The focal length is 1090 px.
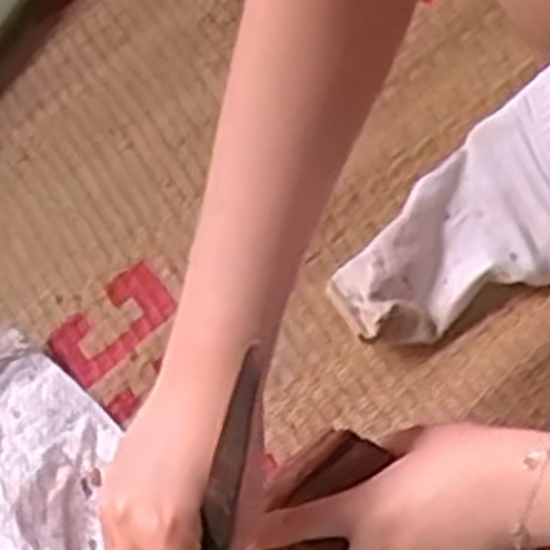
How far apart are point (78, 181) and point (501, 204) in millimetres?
257

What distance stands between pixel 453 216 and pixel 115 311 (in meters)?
0.211

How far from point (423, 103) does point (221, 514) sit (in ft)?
1.100

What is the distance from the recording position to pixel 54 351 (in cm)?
66.3

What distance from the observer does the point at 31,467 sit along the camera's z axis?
0.633 meters

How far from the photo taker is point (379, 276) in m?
0.630

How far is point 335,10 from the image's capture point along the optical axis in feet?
1.440

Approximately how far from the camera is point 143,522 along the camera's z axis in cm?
44.6

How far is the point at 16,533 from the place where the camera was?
0.610 metres

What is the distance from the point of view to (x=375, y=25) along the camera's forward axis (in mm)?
450

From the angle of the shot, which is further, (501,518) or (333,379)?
(333,379)

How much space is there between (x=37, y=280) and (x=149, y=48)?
16.7cm

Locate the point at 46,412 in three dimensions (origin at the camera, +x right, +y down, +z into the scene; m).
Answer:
(-0.132, 0.080, 0.644)

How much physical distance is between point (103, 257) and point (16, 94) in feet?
0.386

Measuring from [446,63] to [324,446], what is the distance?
26.9cm

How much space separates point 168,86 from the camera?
0.713m

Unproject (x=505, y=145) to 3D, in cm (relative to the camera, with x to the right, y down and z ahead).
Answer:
(13.7, -7.7, 65.1)

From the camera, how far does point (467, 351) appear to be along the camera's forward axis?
0.637 m

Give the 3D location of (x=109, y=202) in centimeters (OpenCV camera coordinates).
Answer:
(-10.0, -4.3, 68.6)
